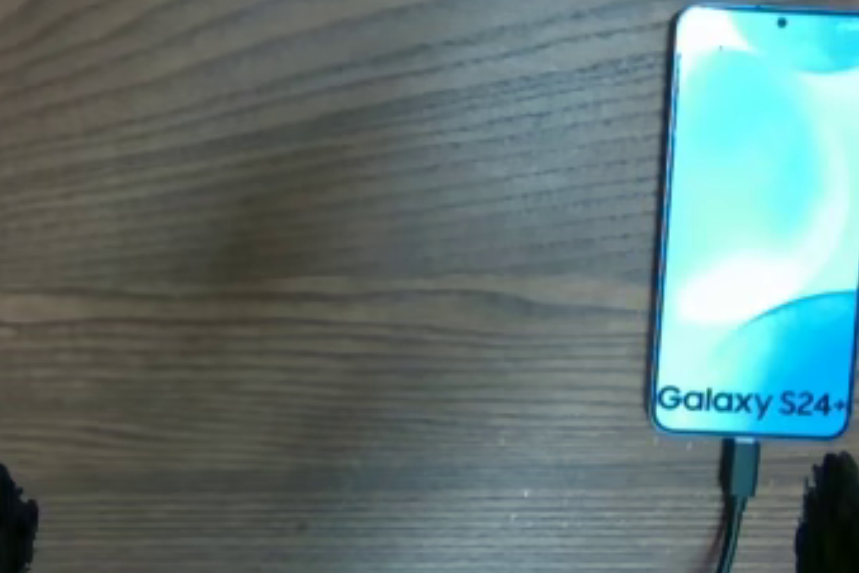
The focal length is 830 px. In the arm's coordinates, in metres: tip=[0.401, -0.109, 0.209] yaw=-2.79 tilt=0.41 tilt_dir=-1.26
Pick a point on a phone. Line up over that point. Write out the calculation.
Phone: at (774, 67)
Spot straight below the gripper: (411, 281)
Error right in the picture: about 0.129 m
Error up in the picture: about 0.079 m
Picture right, in the arm's axes = (cos(yaw), sin(yaw)) = (cos(-2.79), sin(-2.79)) = (-0.939, -0.344)
Picture up, in the arm's axes = (-sin(yaw), cos(yaw)) = (0.344, -0.939)
Move = error right * picture right + error up * picture up = 0.129 * (-0.939, -0.344) + 0.079 * (0.344, -0.939) = (-0.094, -0.119) m
Target = tip + move = (0.401, -0.109) + (-0.094, -0.119) = (0.307, -0.228) m
Length of the move = sqrt((-0.094)^2 + (-0.119)^2) = 0.152 m
Lined up to begin with (within 0.02 m)? 0.152 >= 0.02, so no
